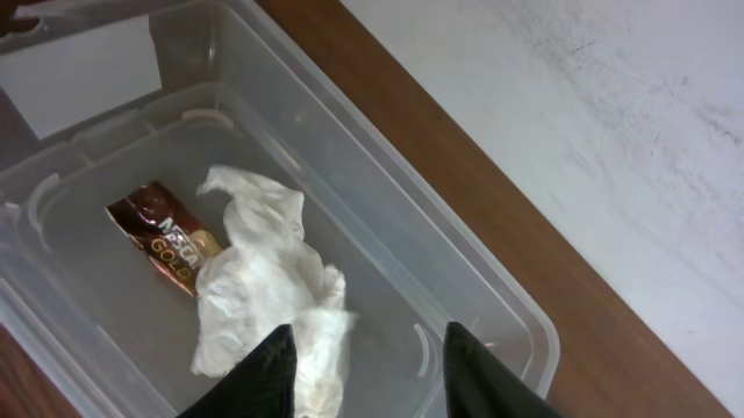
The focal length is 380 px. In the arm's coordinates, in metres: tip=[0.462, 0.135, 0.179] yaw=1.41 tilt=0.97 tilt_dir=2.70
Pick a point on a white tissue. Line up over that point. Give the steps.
White tissue: at (267, 286)
Where the gripper would land: (265, 374)
Gap right in the picture ≈ -0.010 m
Gap up in the picture ≈ 0.049 m
Picture right, in the arm's axes = (cos(yaw), sin(yaw)) = (cos(1.41), sin(1.41)) = (0.160, 0.987)
Picture up, in the arm's axes = (-sin(yaw), cos(yaw)) = (-0.987, 0.160)
Move = gap right × picture right + gap up × picture up = -0.010 × (0.160, 0.987) + 0.049 × (-0.987, 0.160) = (-0.050, -0.002) m
Target = tip + move = (0.462, 0.135) + (-0.050, -0.002) = (0.412, 0.133) m
Length of the move = √((-0.050)² + (-0.002)²) = 0.050 m
Lined up already (within 0.02 m)? 0.050 ≥ 0.02, so no
